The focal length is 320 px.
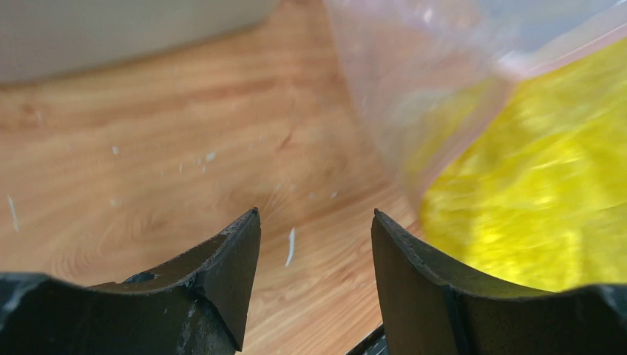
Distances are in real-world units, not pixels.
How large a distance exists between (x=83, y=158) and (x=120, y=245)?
6.9 centimetres

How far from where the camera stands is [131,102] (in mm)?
255

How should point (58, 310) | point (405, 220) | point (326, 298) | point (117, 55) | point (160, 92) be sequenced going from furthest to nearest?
point (405, 220) → point (326, 298) → point (160, 92) → point (117, 55) → point (58, 310)

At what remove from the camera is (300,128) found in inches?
12.93

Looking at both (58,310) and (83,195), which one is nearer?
(58,310)

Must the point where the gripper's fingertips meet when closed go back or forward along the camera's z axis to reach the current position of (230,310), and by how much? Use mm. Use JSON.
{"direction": "back", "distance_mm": 53}

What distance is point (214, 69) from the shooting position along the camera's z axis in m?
0.297

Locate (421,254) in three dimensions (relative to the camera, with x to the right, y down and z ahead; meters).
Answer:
(0.030, 0.022, 0.094)

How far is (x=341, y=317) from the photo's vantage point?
11.72 inches

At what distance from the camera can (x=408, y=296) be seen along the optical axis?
0.090 meters

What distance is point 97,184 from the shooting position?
229 mm

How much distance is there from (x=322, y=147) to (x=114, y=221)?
19.6cm

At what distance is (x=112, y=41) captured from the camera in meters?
0.218

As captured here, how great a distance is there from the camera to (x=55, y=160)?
0.220 m

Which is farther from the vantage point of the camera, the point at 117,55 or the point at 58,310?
the point at 117,55

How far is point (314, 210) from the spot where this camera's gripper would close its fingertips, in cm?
16.3

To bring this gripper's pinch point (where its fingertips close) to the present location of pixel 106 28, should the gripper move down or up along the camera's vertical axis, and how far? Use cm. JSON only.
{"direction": "up", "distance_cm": 11.4}

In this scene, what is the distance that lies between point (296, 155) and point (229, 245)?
22.4cm

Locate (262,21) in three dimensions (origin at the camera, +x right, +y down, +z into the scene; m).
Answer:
(-0.057, -0.161, 0.321)

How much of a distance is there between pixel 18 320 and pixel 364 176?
33.3 centimetres

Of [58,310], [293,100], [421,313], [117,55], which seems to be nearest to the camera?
[58,310]

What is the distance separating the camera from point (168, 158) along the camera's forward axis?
0.258m

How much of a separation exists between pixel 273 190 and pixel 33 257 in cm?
17.4

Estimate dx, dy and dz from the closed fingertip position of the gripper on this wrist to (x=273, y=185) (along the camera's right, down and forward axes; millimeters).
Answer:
(-41, -13, 148)

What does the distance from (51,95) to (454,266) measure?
284mm

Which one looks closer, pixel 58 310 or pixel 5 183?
pixel 58 310

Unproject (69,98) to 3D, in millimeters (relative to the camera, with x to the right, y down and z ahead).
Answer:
(-184, -61, 234)
